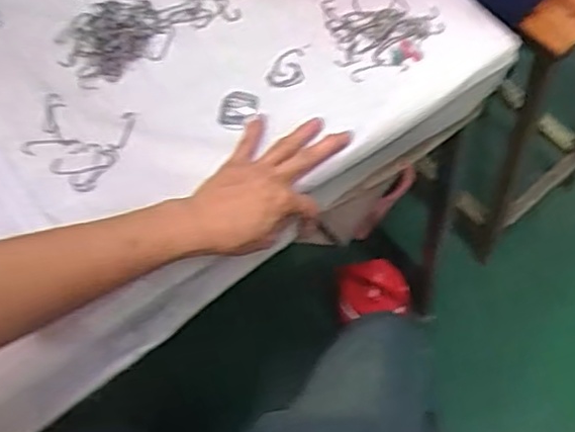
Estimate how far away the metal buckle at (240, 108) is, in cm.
58.4
